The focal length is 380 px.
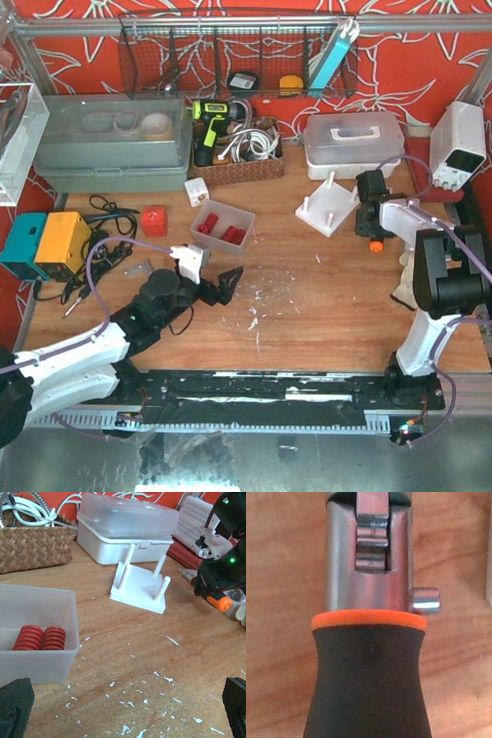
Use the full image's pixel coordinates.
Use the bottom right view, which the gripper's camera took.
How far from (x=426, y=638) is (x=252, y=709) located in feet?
0.21

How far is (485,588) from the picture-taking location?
14.8cm

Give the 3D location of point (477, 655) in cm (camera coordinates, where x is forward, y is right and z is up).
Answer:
(14.4, 4.1, -1.6)

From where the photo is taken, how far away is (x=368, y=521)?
113 mm

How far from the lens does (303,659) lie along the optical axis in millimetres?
126

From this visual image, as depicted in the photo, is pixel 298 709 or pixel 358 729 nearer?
pixel 358 729

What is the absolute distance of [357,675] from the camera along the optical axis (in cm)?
8.6

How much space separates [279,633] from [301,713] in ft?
0.09

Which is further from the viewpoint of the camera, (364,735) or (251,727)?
(251,727)

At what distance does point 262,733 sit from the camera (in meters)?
0.12

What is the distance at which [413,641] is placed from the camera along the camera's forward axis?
0.09m

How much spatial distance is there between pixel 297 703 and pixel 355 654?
47 millimetres

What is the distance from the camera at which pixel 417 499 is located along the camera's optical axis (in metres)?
0.14

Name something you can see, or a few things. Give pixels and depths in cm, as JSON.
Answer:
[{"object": "screwdriver", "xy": [365, 704], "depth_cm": 8.3}]

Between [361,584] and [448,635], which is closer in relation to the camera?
[361,584]

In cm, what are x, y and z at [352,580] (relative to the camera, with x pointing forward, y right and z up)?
(10.7, -0.5, 0.9)

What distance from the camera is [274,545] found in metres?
0.13
